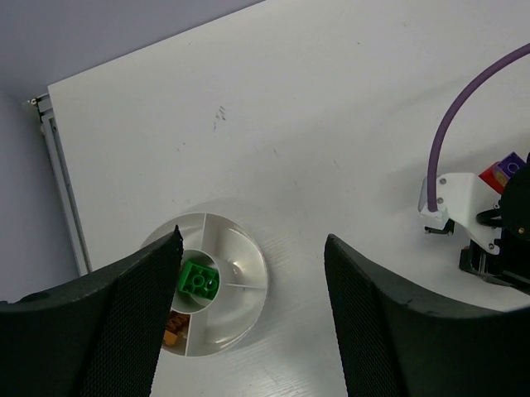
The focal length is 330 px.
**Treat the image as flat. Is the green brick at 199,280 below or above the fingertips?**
below

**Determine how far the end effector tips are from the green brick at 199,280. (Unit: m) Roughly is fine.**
0.23 m

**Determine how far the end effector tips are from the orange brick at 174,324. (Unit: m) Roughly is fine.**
0.24 m

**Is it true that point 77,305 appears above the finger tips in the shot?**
no

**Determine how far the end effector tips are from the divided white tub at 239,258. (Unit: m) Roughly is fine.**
0.27 m

